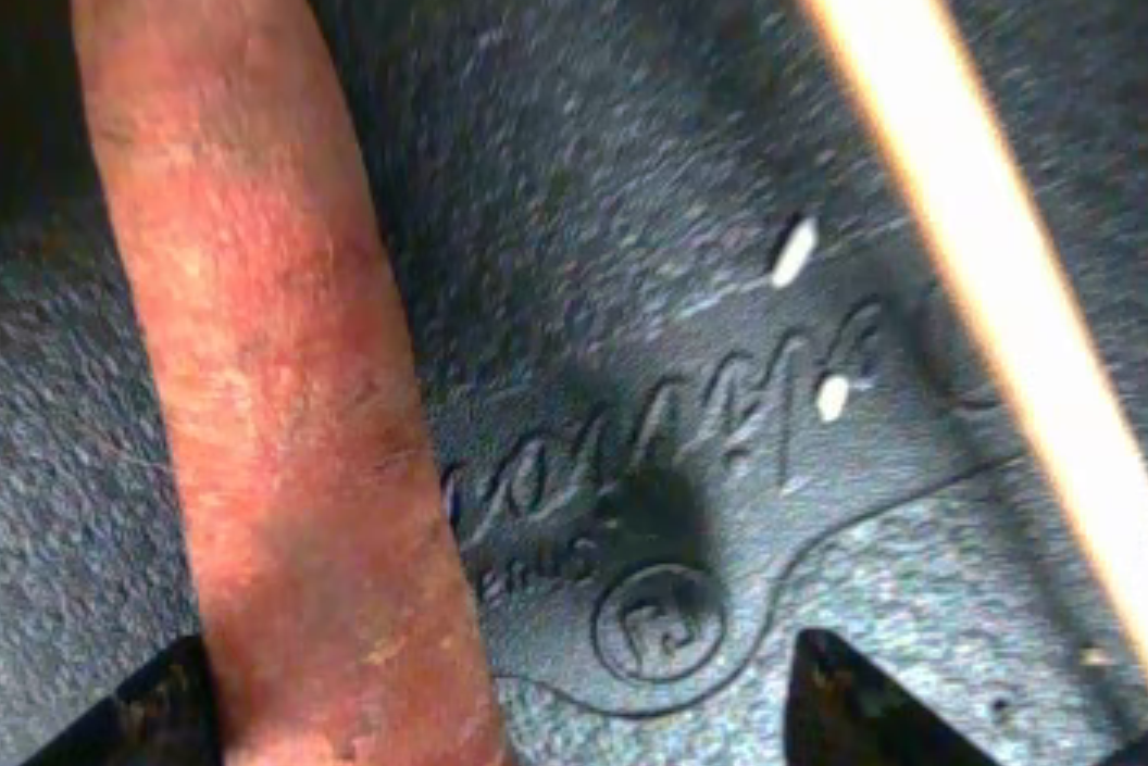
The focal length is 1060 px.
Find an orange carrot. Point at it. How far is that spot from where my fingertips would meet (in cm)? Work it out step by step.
Where the fingertips would meet: at (503, 690), depth ≈ 9.5 cm
Orange carrot: at (285, 379), depth ≈ 8.5 cm
Ahead = object depth − fingertip depth = 8.5 − 9.5 = -1.0 cm
Right of the fingertips ≈ -1.7 cm
Down from the fingertips ≈ -2.9 cm
Straight-line distance = √(ahead² + right² + down²) = √((-1.0)² + (-1.7)² + (-2.9)²) = 3.5 cm
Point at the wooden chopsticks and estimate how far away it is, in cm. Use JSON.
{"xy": [970, 216], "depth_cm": 7.7}
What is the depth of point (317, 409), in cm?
8.5
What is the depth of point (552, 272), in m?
0.099
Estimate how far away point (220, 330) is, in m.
0.084
